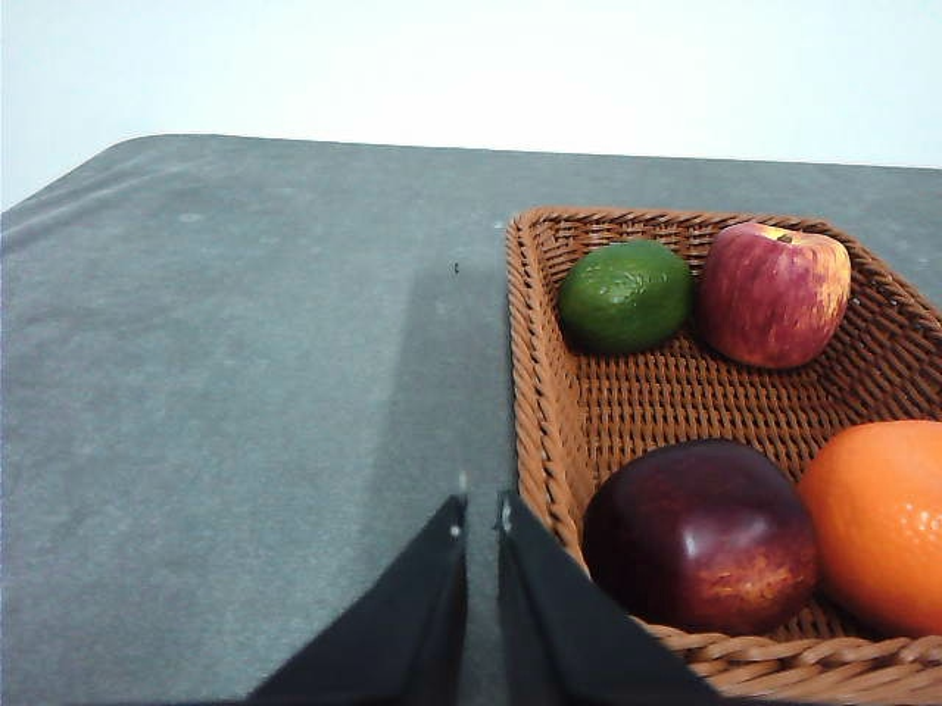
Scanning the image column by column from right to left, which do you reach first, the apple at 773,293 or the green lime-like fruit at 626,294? the apple
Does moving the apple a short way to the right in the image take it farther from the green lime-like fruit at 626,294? yes
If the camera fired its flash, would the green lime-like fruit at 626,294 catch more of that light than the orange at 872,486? no
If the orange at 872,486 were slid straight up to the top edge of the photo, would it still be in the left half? no
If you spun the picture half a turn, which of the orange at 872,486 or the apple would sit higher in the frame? the orange
